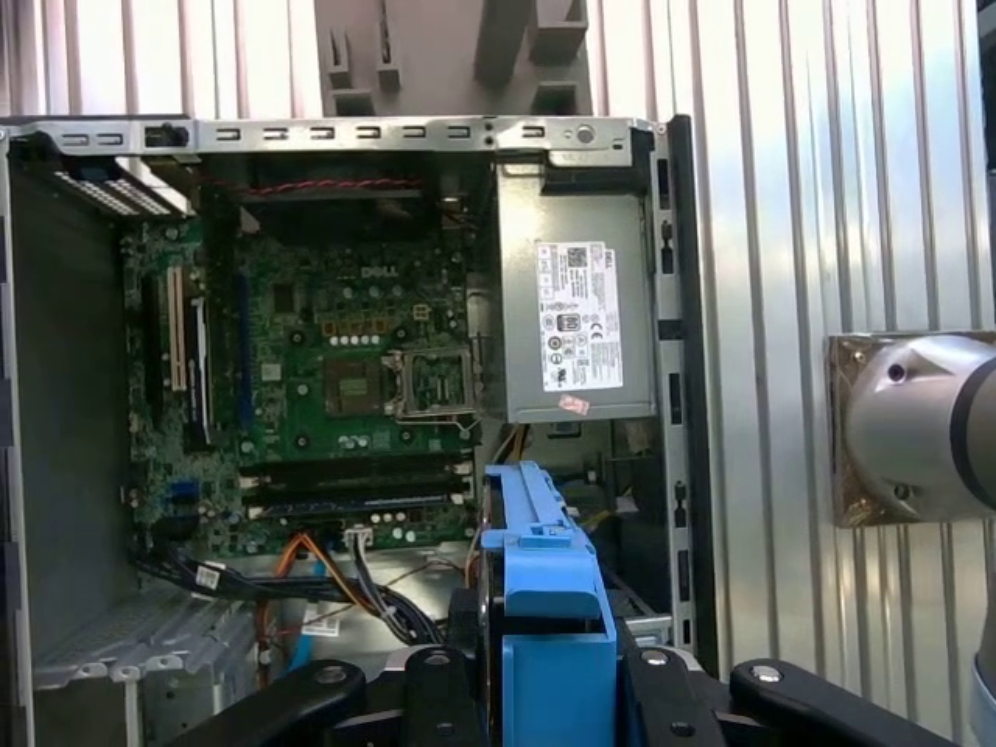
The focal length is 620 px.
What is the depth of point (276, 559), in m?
0.439
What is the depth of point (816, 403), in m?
0.509
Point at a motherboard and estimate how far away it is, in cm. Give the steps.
Position in the image: (343, 375)
Opposite edges: (129, 389), (476, 384)
Span in pixels = √((476 − 129)² + (389 − 384)²) = 347 px
Actual span ≈ 24.5 cm
Distance from the camera = focal length × actual span / span in pixels = 620 × 24.5 / 347 = 43.8 cm
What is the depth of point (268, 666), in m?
0.385
